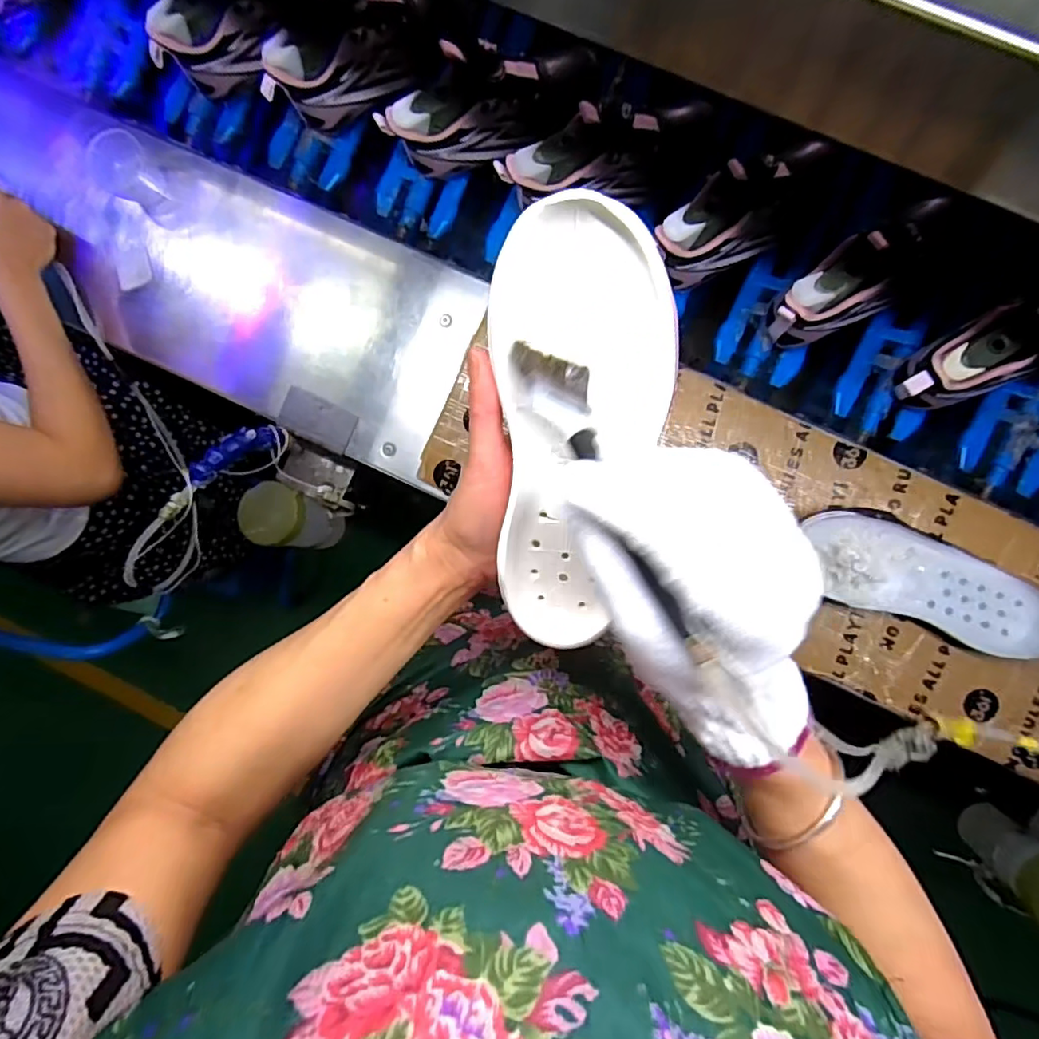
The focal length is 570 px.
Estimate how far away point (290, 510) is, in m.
0.657
